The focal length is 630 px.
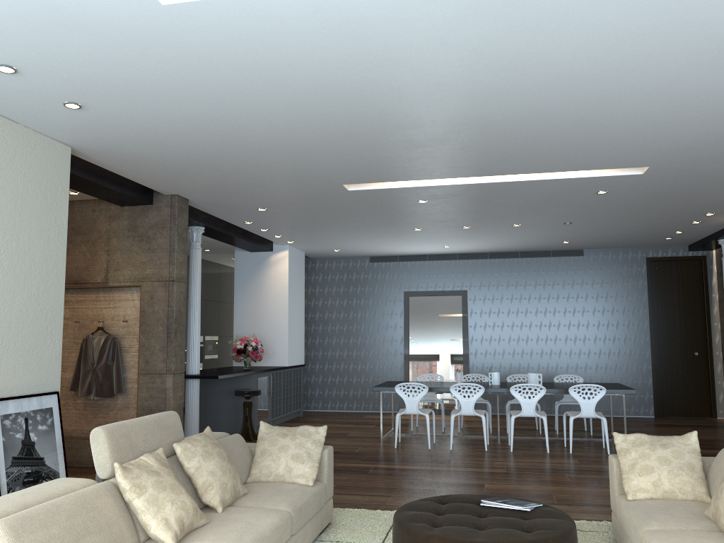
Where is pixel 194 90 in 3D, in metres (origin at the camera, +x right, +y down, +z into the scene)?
(-1.09, -1.18, 4.07)

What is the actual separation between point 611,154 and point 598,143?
0.38 metres

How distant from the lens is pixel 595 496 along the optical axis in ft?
18.0

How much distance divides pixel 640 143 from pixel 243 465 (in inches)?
160

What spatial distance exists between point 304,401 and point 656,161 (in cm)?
834

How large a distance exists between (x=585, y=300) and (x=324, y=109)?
27.4ft

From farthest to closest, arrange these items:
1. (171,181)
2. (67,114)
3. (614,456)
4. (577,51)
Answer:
(171,181) → (67,114) → (614,456) → (577,51)

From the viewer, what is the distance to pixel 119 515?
9.87 ft

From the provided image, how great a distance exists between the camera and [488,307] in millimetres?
11715

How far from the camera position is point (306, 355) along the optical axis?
12.4 m

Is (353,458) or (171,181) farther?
(353,458)

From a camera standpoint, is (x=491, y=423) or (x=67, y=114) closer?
(x=67, y=114)

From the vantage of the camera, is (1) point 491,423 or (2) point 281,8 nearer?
(2) point 281,8

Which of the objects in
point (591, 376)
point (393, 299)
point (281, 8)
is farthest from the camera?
point (393, 299)

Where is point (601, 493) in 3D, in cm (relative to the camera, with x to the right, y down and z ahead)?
(213, 198, 559)

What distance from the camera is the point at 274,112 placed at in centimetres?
448

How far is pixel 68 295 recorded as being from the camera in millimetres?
7243

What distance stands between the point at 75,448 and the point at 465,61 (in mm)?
5900

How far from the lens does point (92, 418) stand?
7019 millimetres

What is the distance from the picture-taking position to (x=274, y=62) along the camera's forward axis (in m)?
3.67

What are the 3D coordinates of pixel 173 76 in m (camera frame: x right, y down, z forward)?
(-1.16, -1.20, 3.85)

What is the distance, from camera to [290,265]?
1079cm

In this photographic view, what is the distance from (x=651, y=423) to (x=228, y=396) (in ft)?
22.1
